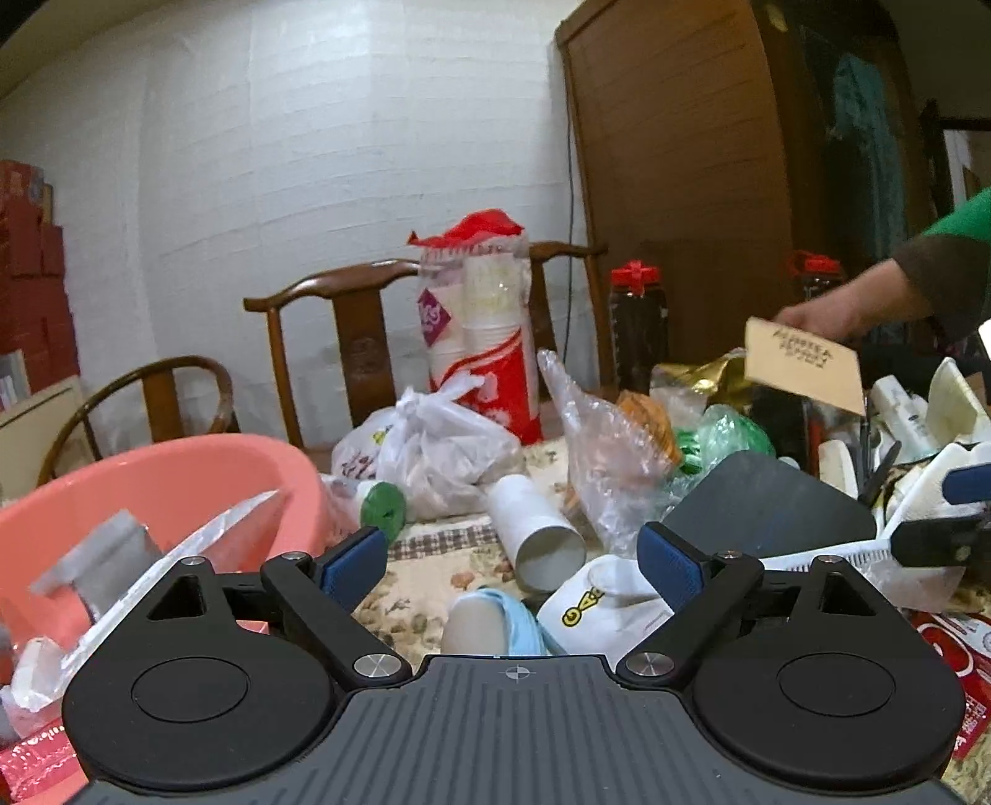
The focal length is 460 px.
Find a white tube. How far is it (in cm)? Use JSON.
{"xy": [536, 527], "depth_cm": 23.6}
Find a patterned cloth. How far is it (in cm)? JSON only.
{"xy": [428, 595], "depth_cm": 26.6}
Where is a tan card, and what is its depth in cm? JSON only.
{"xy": [806, 363], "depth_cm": 29.6}
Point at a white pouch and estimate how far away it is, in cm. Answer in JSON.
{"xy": [595, 610], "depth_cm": 18.0}
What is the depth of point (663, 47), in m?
0.80
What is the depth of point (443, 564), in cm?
29.5
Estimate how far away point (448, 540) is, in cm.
31.9
